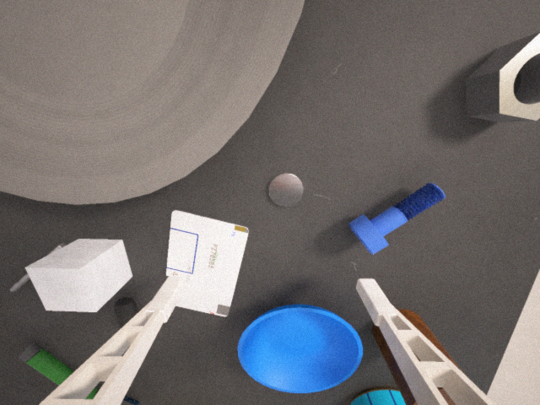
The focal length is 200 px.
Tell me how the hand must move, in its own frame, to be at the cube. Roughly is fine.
11 cm left; 1 cm up; 0 cm back.
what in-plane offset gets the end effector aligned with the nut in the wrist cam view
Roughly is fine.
10 cm right; 11 cm up.
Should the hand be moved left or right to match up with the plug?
Left.
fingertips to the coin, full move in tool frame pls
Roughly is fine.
1 cm right; 5 cm up; 3 cm forward.
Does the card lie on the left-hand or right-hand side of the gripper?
Left.
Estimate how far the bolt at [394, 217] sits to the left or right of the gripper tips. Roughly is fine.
7 cm right.
